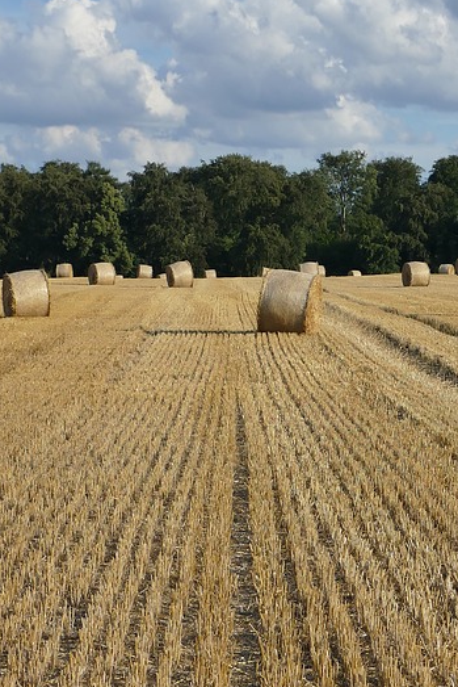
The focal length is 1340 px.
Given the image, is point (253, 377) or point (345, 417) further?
point (253, 377)

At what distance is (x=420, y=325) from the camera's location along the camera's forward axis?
3294 cm

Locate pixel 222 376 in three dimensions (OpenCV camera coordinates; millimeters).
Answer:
(-107, 551, 22198)

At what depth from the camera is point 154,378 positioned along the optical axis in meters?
21.6

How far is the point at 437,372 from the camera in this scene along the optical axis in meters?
22.7

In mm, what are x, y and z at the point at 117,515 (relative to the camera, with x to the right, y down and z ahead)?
(-918, 1414, 10969)

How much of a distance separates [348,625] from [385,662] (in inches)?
27.5

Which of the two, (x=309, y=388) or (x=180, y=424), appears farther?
(x=309, y=388)

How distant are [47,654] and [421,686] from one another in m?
2.07

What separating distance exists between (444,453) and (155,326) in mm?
20330

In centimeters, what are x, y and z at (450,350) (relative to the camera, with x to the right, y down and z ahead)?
(422, 14, 2564)

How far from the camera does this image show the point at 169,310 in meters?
40.1

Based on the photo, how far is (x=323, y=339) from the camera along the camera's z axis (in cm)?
2906

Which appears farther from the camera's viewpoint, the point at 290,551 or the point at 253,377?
the point at 253,377

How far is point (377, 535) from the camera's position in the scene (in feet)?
33.4

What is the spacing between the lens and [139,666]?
23.1 feet

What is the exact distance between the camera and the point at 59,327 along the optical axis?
33.3 m

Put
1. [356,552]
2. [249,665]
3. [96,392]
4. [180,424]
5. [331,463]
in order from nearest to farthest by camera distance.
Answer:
[249,665] → [356,552] → [331,463] → [180,424] → [96,392]

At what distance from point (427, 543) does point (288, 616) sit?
2.22 meters

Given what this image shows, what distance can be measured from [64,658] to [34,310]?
30.7 metres

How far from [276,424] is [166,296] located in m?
33.0

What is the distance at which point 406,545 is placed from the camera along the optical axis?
32.0ft

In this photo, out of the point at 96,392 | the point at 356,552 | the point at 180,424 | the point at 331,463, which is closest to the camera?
the point at 356,552
